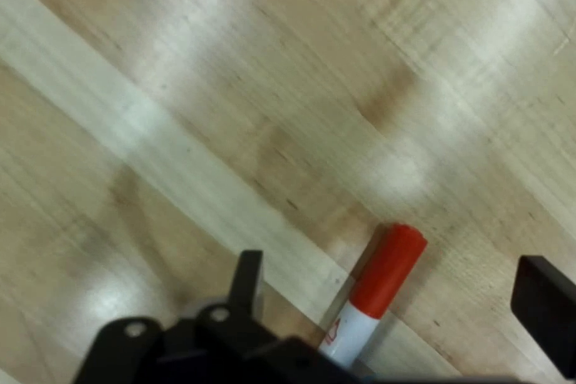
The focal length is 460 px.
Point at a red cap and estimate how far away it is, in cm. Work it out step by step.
Pixel: (403, 244)
Edge pixels: (361, 311), (413, 228)
Apparent span = sqrt((413 - 361)**2 + (311 - 228)**2) = 98 px
Actual span ~ 4.2 cm
Depth = focal length * actual span / apparent span = 460 * 4.2 / 98 = 19.7 cm
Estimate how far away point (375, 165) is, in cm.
19.5
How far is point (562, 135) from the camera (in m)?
0.197
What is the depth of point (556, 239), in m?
0.205
